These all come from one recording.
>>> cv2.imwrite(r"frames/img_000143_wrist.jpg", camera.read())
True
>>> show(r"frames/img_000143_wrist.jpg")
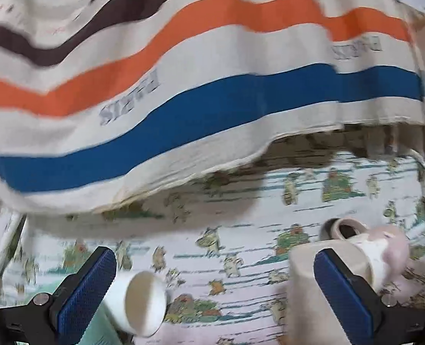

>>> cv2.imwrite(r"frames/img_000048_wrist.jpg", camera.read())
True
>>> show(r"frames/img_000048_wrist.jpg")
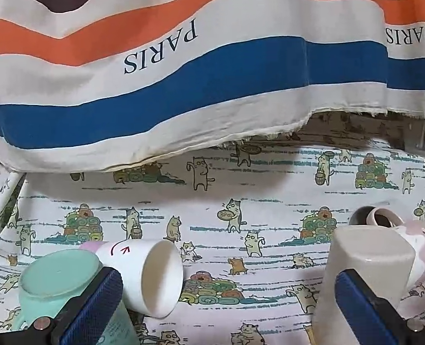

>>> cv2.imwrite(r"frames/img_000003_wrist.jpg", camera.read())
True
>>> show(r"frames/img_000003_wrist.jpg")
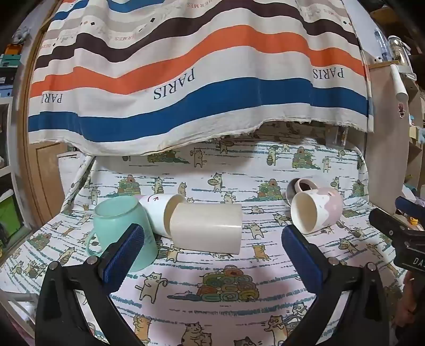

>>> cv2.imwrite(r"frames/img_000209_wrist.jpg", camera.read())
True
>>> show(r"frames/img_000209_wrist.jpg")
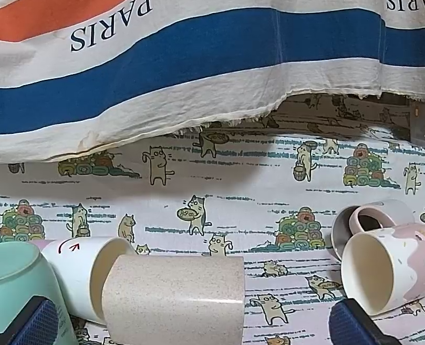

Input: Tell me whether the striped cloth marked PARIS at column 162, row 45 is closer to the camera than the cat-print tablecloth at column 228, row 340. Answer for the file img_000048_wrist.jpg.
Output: No.
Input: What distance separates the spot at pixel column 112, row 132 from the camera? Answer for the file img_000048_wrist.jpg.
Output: It's 304 mm away.
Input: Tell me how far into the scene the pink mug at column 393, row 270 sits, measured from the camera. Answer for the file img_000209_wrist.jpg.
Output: The camera is 238 mm from the pink mug at column 393, row 270.
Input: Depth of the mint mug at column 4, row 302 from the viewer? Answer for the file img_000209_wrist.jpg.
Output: It's 156 mm away.
